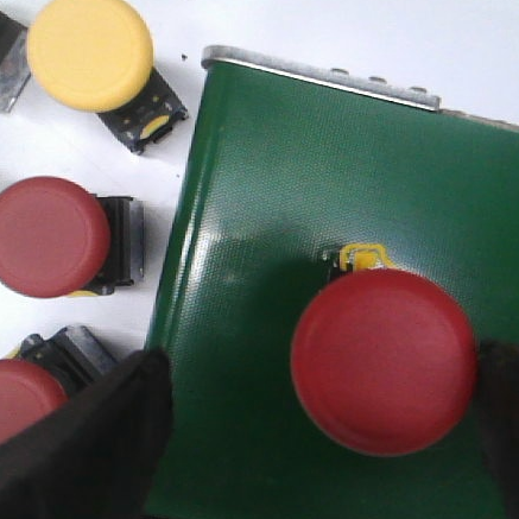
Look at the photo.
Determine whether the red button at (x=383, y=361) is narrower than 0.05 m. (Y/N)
Y
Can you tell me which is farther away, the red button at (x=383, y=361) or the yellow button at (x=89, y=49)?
the yellow button
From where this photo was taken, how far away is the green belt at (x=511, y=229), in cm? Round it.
20 cm
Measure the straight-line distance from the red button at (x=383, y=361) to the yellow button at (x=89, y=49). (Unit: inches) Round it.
5 in
